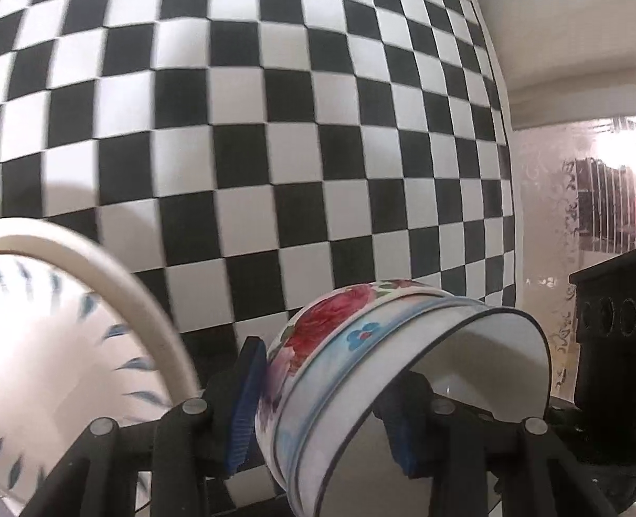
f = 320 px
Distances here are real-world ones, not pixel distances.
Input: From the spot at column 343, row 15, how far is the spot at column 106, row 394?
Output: 13.3 inches
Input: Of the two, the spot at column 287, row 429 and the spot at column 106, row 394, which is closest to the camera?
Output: the spot at column 287, row 429
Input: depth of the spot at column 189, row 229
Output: 7.5 inches
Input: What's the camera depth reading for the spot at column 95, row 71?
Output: 5.8 inches
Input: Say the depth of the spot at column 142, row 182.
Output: 6.9 inches
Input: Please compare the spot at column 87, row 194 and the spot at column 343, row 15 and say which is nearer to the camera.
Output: the spot at column 87, row 194
